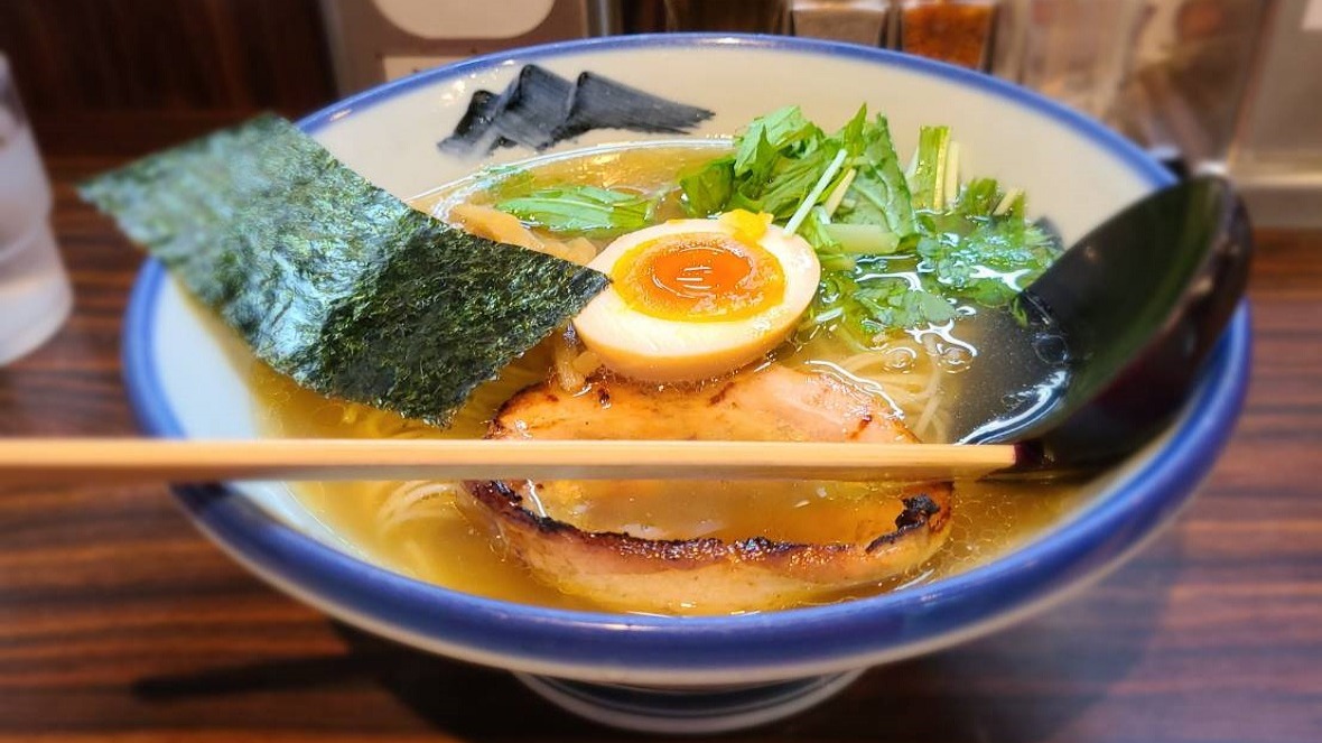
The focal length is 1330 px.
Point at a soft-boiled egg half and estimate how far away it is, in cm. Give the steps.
Location: (698, 298)
Edge pixels: (577, 332), (815, 260)
Apparent size = √((815 - 577)² + (332 - 260)²) = 249 px
Real size ≈ 5.4 cm
Depth = focal length · real size / apparent size = 1330 · 5.4 / 249 = 28.8 cm
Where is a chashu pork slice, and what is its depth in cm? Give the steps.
Location: (720, 551)
Edge pixels: (467, 488), (947, 504)
Apparent size = √((947 - 467)² + (504 - 488)²) = 480 px
Real size ≈ 8.6 cm
Depth = focal length · real size / apparent size = 1330 · 8.6 / 480 = 23.8 cm
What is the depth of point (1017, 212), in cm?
31.4
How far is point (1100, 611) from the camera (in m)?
0.27
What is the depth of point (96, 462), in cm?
18.6
